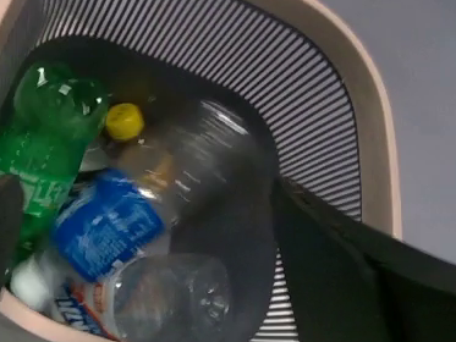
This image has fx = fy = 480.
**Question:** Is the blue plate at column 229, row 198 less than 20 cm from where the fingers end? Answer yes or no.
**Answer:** Not in this picture

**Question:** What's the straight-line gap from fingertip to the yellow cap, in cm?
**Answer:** About 29.4 cm

